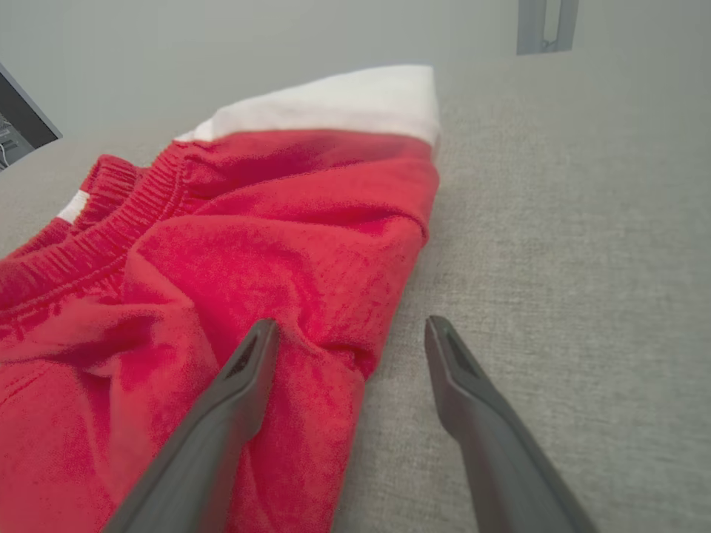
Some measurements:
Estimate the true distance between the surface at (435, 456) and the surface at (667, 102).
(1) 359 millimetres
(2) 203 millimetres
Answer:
2
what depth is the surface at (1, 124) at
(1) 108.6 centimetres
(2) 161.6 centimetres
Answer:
1
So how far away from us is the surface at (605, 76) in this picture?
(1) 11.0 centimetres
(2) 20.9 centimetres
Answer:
2
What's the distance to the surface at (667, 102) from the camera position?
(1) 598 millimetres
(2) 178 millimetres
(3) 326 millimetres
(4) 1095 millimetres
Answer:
2
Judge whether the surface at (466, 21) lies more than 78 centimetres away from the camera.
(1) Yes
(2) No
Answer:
2
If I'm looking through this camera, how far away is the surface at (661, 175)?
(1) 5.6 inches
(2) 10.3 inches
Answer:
1
